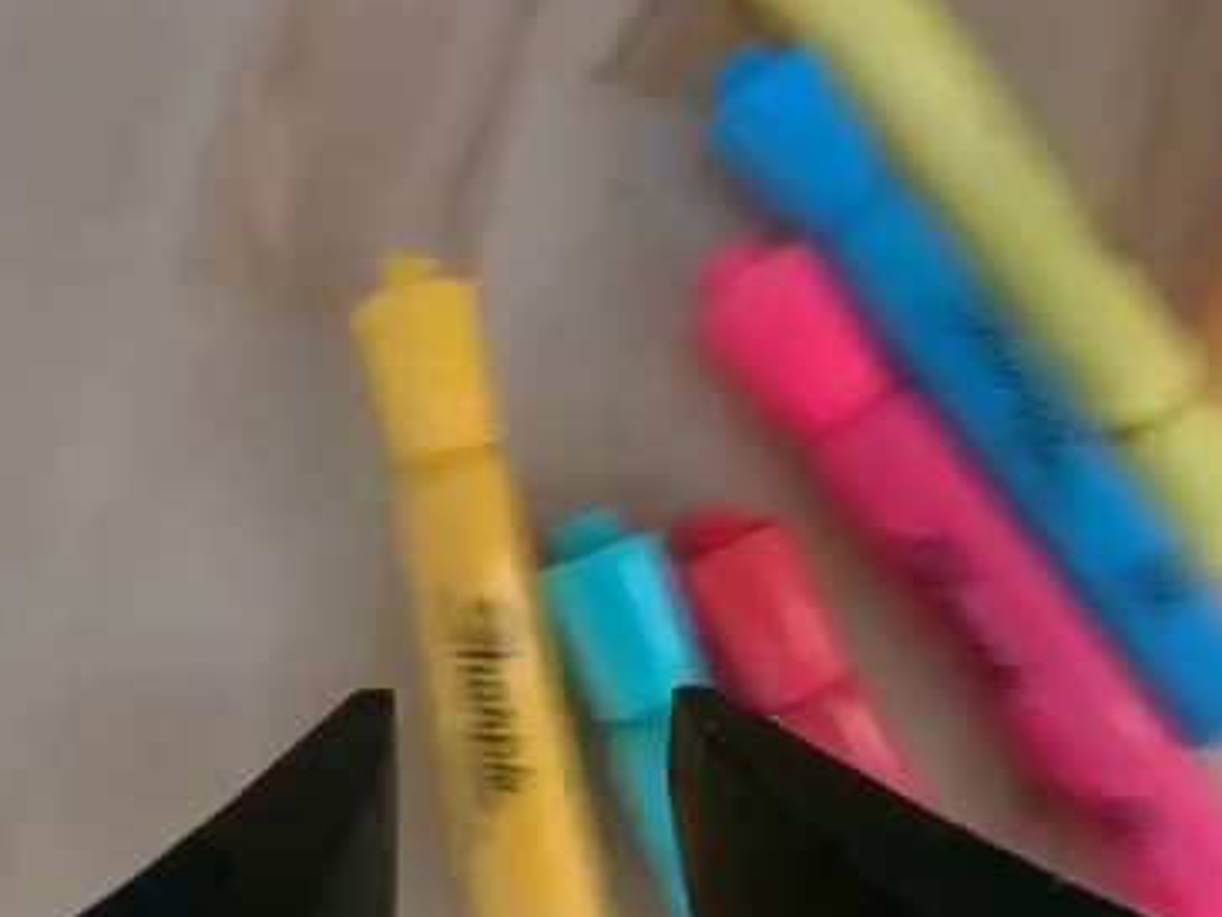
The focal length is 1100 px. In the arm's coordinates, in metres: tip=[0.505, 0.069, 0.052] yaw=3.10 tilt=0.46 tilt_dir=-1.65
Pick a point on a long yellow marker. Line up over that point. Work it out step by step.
Long yellow marker: pixel (505, 740)
Spot straight below the gripper: (523, 730)
Gap right in the image ≈ -0.002 m
Gap up in the image ≈ -0.001 m
Image right, in the arm's axes = (cos(yaw), sin(yaw)) = (cos(3.10), sin(3.10)) = (-0.999, 0.042)
Image up, in the arm's axes = (-sin(yaw), cos(yaw)) = (-0.042, -0.999)
Move = gap right × image right + gap up × image up = -0.002 × (-0.999, 0.042) + (-0.001) × (-0.042, -0.999) = (0.002, 0.001) m
Goal = tip + move = (0.505, 0.069) + (0.002, 0.001) = (0.507, 0.070) m
Distance to move = √(0.002² + 0.001²) = 0.002 m
Lined up before the move (within 0.02 m)? 0.002 < 0.02, so yes
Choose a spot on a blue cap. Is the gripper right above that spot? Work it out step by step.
Blue cap: pixel (616, 602)
Spot straight below the gripper: (523, 730)
Gap right in the image ≈ 0.013 m
Gap up in the image ≈ 0.018 m
Image right, in the arm's axes = (cos(yaw), sin(yaw)) = (cos(3.10), sin(3.10)) = (-0.999, 0.042)
Image up, in the arm's axes = (-sin(yaw), cos(yaw)) = (-0.042, -0.999)
Move = gap right × image right + gap up × image up = 0.013 × (-0.999, 0.042) + 0.018 × (-0.042, -0.999) = (-0.014, -0.017) m
Goal = tip + move = (0.505, 0.069) + (-0.014, -0.017) = (0.491, 0.052) m
Distance to move = √((-0.014)² + (-0.017)²) = 0.022 m
Lined up (within 0.02 m)? 0.022 ≥ 0.02, so no
